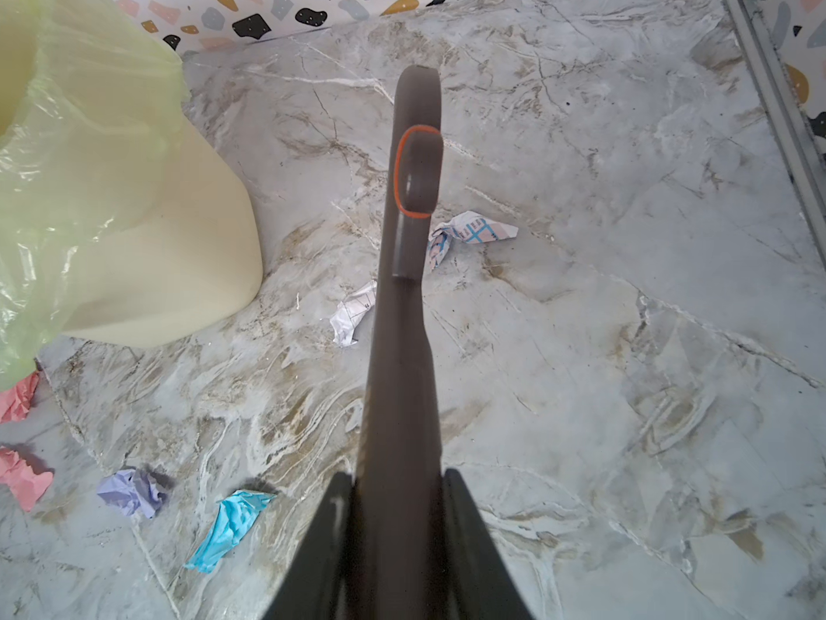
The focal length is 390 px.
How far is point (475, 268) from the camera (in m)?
0.401
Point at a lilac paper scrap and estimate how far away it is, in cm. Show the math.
Pixel: (129, 492)
Opposite edges: (120, 510), (145, 473)
Size in the image = √((145 - 120)² + (510 - 473)²) = 45 px
Physical size ≈ 4.2 cm
Distance = focal length × physical size / size in the image = 390 × 4.2 / 45 = 36.4 cm
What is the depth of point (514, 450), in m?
0.336
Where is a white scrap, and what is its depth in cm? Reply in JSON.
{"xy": [359, 302], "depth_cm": 38.9}
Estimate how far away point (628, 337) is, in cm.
34.7
